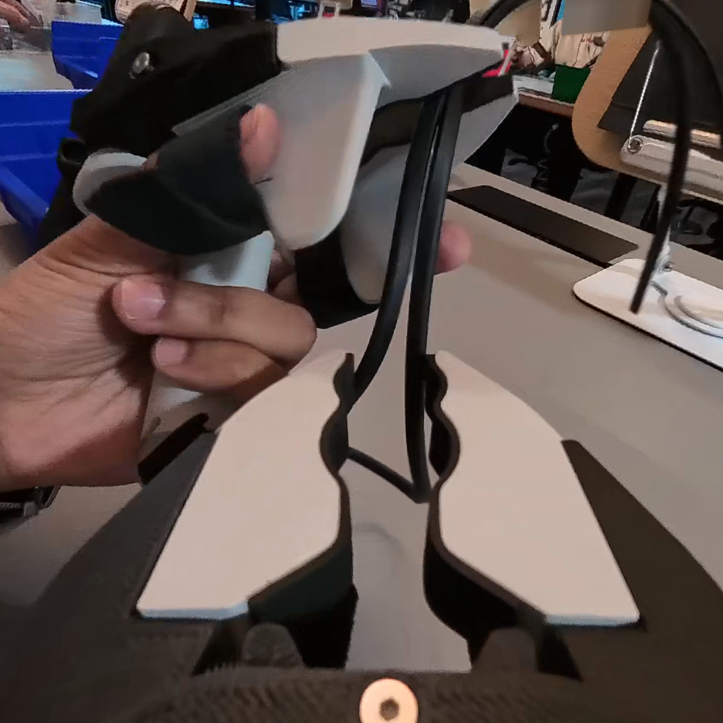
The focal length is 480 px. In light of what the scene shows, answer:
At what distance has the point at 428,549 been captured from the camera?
0.074 m

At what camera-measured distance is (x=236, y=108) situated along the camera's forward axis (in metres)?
0.126

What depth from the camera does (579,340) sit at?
1.294 ft

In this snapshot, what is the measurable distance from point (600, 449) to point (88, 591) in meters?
0.294

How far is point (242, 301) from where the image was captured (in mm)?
146

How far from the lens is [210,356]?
0.143 metres

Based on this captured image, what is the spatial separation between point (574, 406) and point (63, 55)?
90.0 cm

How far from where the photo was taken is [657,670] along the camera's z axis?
54 millimetres

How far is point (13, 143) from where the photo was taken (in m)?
0.463

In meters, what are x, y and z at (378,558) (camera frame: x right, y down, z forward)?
(0.009, 0.095, 0.220)

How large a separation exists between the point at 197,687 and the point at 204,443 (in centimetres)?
4.9

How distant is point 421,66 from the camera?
0.401 ft

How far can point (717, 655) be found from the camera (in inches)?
2.18

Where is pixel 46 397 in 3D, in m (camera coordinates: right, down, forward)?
(-0.094, 0.012, 0.149)

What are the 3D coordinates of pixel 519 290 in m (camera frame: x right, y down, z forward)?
(0.156, -0.067, 0.458)
